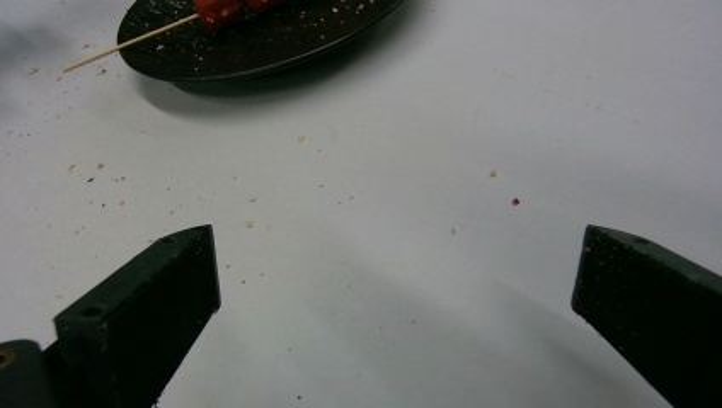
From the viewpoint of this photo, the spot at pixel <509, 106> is seventeen centimetres away.
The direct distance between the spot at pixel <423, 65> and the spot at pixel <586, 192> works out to eleven centimetres.
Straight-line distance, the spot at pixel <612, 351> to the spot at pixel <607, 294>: four centimetres.
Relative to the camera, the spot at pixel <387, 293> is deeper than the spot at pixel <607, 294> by five centimetres.
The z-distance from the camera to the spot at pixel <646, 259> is seven centimetres.
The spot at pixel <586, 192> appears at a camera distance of fourteen centimetres.
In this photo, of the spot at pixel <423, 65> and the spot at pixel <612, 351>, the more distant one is the spot at pixel <423, 65>.
